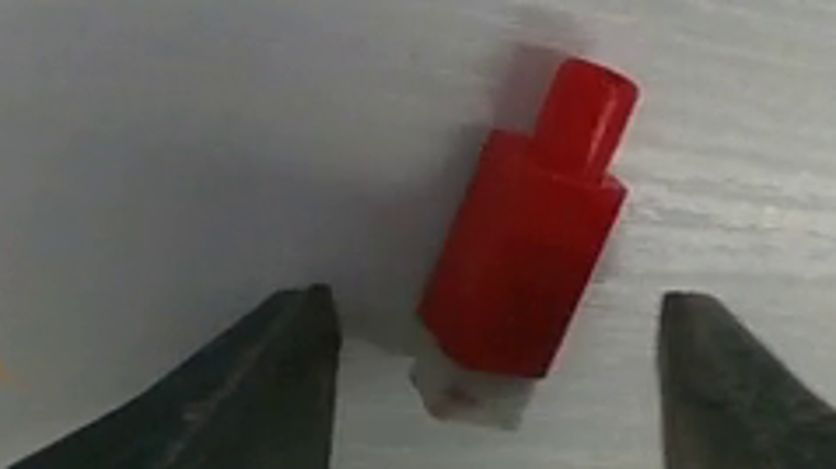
What's the z-distance of the stubby red plastic cap from the camera? Tell me briefly.
From the lens, the stubby red plastic cap is about 0.142 m away.
Grasp planning: width of the stubby red plastic cap? Tell me briefly.
The width of the stubby red plastic cap is 0.015 m.
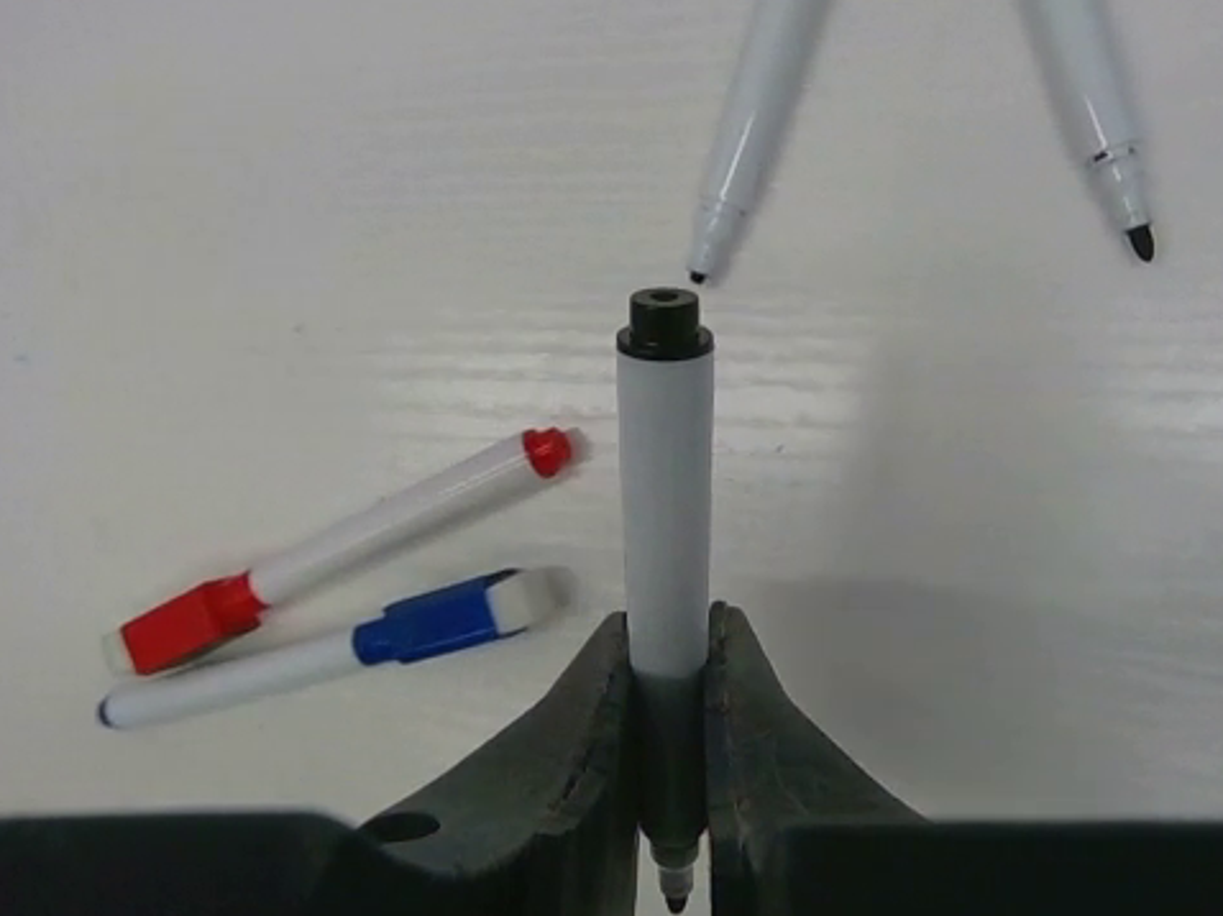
What's the z-distance of the stubby red plastic cap @ (216, 610) from the camera? Tell me briefly.
From the lens, the stubby red plastic cap @ (216, 610) is about 0.200 m away.
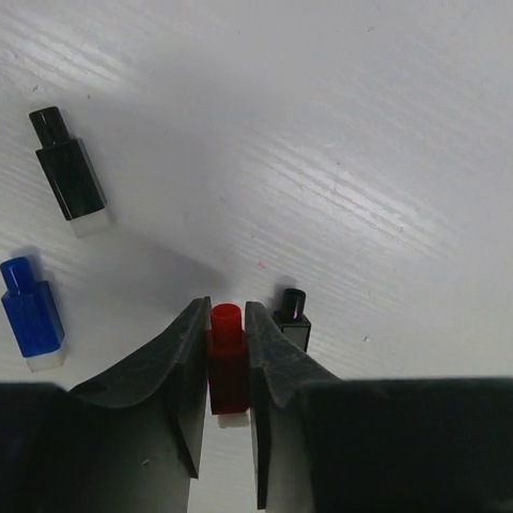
What's the z-distance of the stubby red plastic cap @ (228, 350) from the camera? Tell me briefly.
From the lens, the stubby red plastic cap @ (228, 350) is about 0.116 m away.
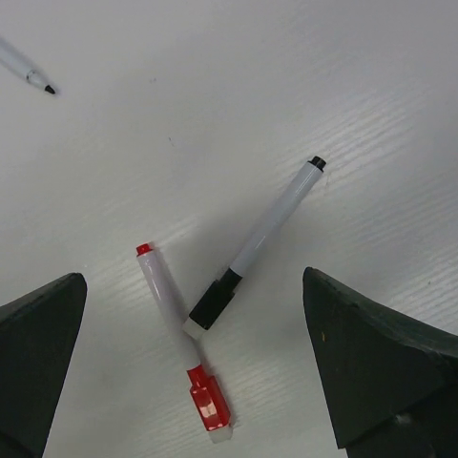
What's the z-distance of the red cap @ (207, 395) from the camera? Tell me briefly.
From the lens, the red cap @ (207, 395) is about 0.196 m away.
